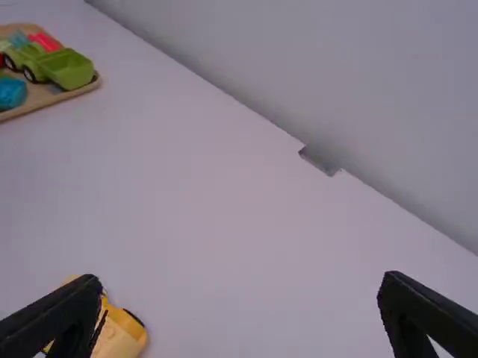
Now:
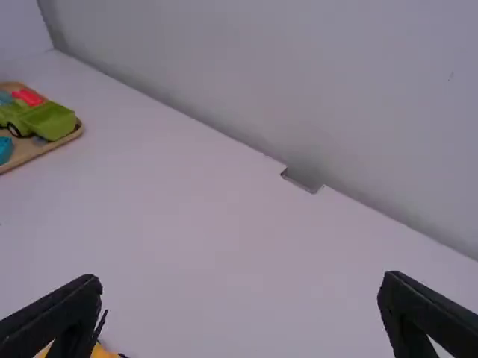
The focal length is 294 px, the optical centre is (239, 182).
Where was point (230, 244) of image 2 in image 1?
[242, 215]
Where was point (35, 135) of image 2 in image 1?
[51, 82]
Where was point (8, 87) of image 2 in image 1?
[25, 29]
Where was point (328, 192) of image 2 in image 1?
[345, 176]
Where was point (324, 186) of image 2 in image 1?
[341, 169]
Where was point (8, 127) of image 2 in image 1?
[23, 71]
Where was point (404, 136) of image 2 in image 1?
[436, 126]
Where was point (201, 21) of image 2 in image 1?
out of view
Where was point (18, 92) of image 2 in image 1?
[35, 35]
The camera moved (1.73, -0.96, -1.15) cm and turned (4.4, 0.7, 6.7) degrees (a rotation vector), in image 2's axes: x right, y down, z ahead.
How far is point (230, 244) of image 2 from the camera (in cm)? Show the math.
Match in image 1: (242, 215)
Lens distortion: small
Without the rotation = (242, 215) rotated by (-4.4, -0.7, -6.7) degrees = (244, 238)
Parallax in x = 244 − 230 = 14 px
Pixels from centre = 244 − 239 = 5 px
Depth = (focal length × move right − pixels from centre × move ahead) / parallax = (294 × 1.73 − 5 × (-1.15)) / 14 = (508.62 − (-5.75)) / 14 = 514.37 / 14 = 36.7 cm
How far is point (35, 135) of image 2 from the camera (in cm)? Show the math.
Match in image 1: (51, 82)
Lens distortion: small
Without the rotation = (51, 82) rotated by (-4.4, -0.7, -6.7) degrees = (41, 128)
Parallax in y = 128 − 135 = -7 px, too small to triangulate
Estimated depth ≈ 49.5 cm
